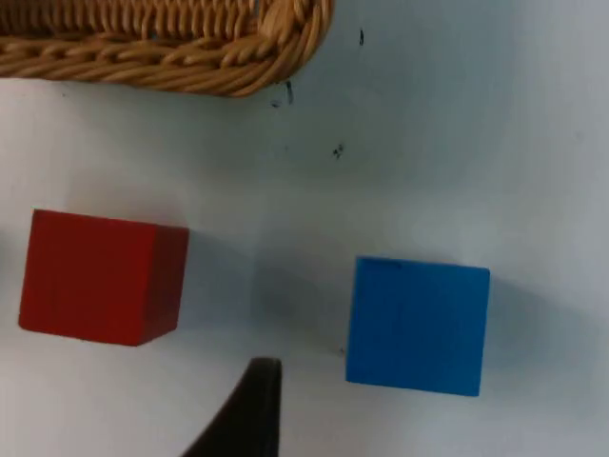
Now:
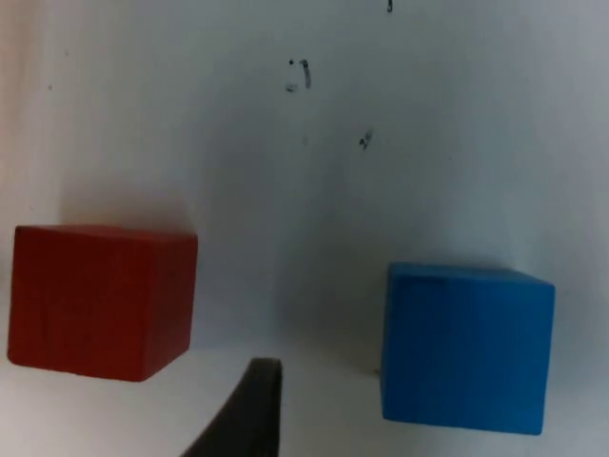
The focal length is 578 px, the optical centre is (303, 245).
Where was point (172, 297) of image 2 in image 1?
[166, 278]
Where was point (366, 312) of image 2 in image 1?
[335, 300]
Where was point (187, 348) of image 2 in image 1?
[176, 326]
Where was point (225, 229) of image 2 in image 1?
[213, 224]
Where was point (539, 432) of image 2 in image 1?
[477, 394]
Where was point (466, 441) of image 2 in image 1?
[418, 414]
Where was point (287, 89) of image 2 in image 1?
[272, 104]
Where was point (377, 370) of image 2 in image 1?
[343, 349]
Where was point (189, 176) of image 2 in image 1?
[183, 177]
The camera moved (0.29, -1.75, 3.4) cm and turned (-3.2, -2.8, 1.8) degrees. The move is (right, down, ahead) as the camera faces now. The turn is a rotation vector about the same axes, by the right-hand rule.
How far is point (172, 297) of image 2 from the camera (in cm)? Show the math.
Same point in image 1: (166, 278)
Lens distortion: small
With the camera's turn undone = (166, 278) rotated by (3.2, 2.8, -1.8) degrees = (196, 249)
Disparity in y = 249 - 297 = -48 px
Pixels from centre = 249 - 245 = 4 px
Depth = (focal length * move down - pixels from centre * move ahead) / disparity = (578 * (-1.75) - 4 * 3.4) / (-48) = (-1011.5 - 13.6) / (-48) = -1025.1 / (-48) = 21.4 cm
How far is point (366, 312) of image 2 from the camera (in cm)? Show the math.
Same point in image 1: (335, 300)
Lens distortion: small
With the camera's turn undone = (335, 300) rotated by (3.2, 2.8, -1.8) degrees = (364, 266)
Disparity in y = 266 - 312 = -46 px
Pixels from centre = 266 - 245 = 21 px
Depth = (focal length * move down - pixels from centre * move ahead) / disparity = (578 * (-1.75) - 21 * 3.4) / (-46) = (-1011.5 - 71.4) / (-46) = -1082.9 / (-46) = 23.5 cm
